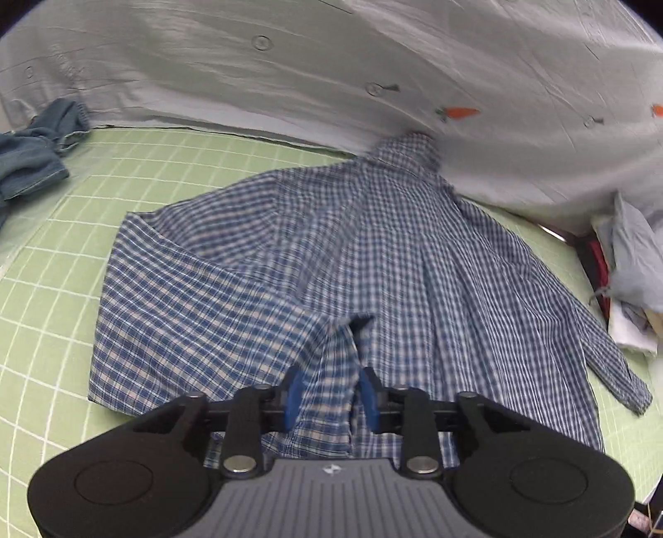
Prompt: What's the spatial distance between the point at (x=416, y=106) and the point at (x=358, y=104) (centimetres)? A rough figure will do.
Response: 9cm or so.

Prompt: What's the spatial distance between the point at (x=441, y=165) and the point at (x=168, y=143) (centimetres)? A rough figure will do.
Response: 46cm or so.

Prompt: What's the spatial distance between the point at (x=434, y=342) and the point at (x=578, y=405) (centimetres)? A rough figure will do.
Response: 24cm or so.

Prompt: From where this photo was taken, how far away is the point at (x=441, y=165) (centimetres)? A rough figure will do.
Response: That's 49cm.

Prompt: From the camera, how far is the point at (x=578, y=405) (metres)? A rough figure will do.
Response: Its depth is about 0.28m.

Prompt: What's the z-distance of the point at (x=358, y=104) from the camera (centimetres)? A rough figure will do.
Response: Approximately 41cm.

